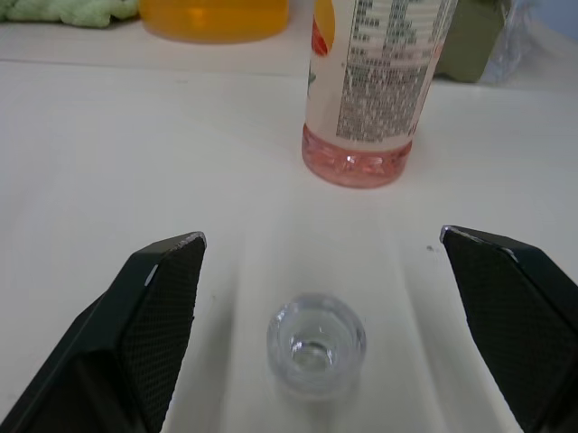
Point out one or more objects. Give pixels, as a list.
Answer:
- small round glass stopper [316, 343]

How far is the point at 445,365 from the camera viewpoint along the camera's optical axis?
118 millimetres

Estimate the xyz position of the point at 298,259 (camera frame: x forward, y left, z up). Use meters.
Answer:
(0.152, -0.003, -0.019)

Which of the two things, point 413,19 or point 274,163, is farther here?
point 274,163

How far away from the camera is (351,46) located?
14.4 cm

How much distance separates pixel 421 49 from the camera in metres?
0.149

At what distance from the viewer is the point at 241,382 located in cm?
11.3

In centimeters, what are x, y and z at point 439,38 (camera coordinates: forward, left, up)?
(15.3, -6.5, 7.7)

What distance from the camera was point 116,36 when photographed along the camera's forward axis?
346mm

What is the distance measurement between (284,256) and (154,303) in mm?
88

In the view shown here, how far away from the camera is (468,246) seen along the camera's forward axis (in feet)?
0.287

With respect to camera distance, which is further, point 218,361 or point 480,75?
point 480,75

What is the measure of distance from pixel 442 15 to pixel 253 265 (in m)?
0.131

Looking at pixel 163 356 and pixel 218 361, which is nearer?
pixel 163 356

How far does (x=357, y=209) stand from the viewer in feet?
0.583

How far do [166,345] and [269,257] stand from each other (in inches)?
3.22

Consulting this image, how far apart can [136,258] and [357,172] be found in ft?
0.435

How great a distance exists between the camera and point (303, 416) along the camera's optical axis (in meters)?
0.106
